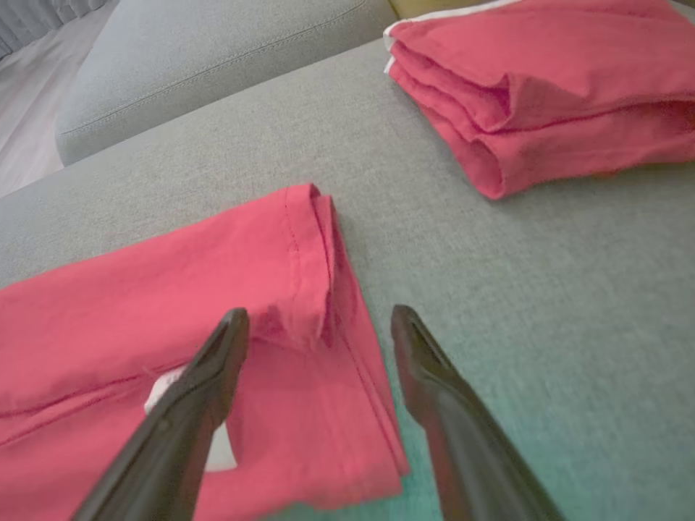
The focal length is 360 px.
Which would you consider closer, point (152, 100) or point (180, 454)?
point (180, 454)

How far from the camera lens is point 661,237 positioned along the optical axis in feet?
0.50

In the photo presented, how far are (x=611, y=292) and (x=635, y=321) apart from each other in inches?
0.51

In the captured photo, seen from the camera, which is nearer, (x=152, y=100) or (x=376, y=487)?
(x=376, y=487)

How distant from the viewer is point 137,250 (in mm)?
181

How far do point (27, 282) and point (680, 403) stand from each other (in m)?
0.31

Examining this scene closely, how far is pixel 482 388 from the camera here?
0.13 m

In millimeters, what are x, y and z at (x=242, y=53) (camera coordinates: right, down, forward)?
(-141, -277, 486)

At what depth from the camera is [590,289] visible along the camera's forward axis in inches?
5.70

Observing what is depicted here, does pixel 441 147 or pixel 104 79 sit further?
pixel 104 79

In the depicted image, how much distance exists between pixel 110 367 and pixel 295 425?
3.33 inches

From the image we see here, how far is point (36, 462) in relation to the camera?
0.420ft

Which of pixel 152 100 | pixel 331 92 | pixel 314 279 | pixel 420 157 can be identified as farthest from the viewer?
pixel 152 100

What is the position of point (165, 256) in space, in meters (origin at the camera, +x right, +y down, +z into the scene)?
(-0.092, -0.002, 0.174)

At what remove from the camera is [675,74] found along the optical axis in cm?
15.2

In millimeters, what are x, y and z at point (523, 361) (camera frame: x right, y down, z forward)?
(64, 37, 133)

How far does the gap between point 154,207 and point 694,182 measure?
0.939ft

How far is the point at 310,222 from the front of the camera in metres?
0.16

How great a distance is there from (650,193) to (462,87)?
0.09 metres

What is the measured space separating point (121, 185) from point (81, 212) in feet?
0.12

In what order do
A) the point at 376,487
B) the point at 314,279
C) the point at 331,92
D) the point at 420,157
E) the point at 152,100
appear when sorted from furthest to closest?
the point at 152,100
the point at 331,92
the point at 420,157
the point at 314,279
the point at 376,487

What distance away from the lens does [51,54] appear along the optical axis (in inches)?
91.15

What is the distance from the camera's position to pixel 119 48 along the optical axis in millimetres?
560
